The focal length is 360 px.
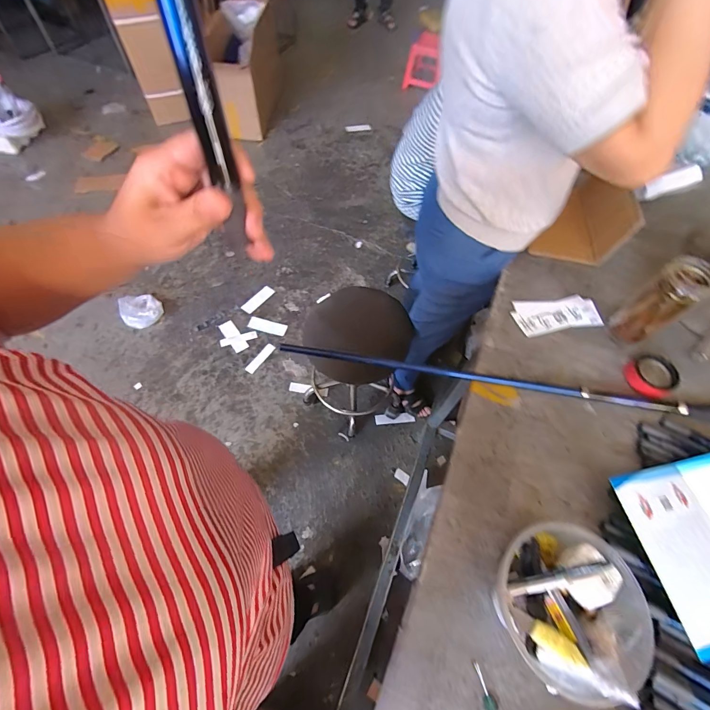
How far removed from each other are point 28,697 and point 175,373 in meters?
1.483

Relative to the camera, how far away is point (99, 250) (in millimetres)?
268

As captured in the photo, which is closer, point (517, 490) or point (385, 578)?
point (517, 490)

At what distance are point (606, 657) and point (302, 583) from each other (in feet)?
3.086

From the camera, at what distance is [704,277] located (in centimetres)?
58.5

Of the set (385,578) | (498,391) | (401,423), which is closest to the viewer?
(498,391)

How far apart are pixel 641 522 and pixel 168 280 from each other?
6.108 feet

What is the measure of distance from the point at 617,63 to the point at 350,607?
4.498ft

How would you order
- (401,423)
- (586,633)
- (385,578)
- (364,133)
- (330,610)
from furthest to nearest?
(364,133) > (401,423) > (330,610) > (385,578) > (586,633)

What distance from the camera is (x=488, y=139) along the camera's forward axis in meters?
0.588

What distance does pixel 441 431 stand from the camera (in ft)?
4.052

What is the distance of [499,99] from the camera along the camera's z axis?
523 millimetres

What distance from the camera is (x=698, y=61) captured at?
0.383 meters

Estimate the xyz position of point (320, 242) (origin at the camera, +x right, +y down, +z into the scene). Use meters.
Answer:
(-0.184, -0.603, 1.927)

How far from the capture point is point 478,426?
60.5 centimetres

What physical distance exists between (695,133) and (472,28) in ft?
3.402

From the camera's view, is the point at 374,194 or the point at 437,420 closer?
the point at 437,420

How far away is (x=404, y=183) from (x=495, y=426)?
0.932 metres

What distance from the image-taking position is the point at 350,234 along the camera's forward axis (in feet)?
6.605

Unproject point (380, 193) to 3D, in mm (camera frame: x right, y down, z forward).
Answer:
(155, -989, 2186)

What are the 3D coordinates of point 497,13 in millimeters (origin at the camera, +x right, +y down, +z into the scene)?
(171, -409, 430)

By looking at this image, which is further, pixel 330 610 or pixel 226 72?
pixel 226 72

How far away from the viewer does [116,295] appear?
63.03 inches
